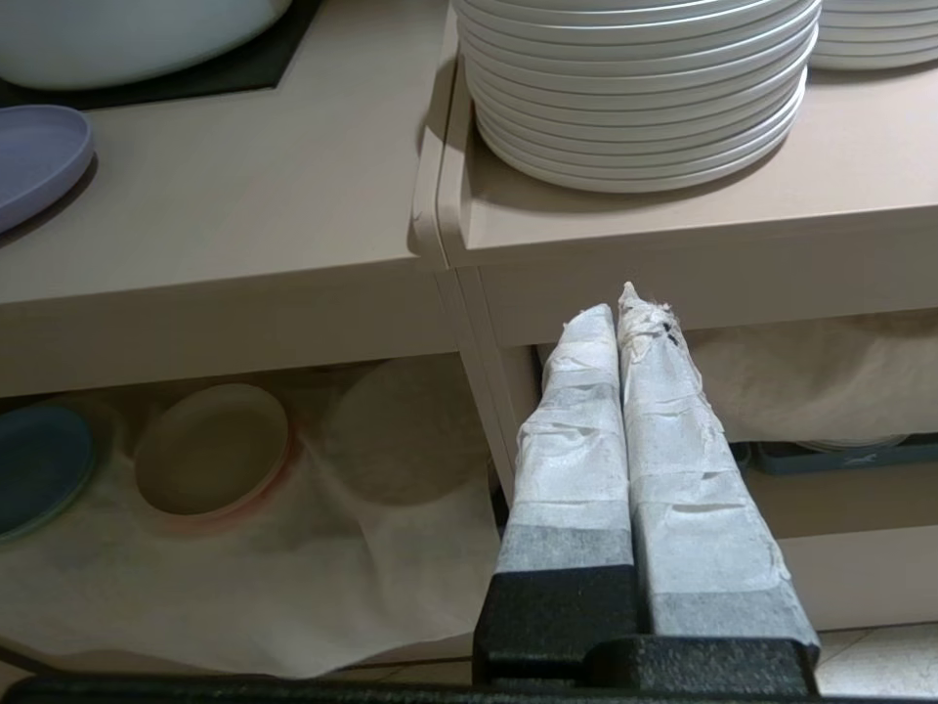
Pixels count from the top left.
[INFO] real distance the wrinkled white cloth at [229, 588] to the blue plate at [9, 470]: 0.357 metres
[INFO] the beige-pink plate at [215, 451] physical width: 0.191 metres
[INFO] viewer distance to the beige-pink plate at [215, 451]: 0.814 metres
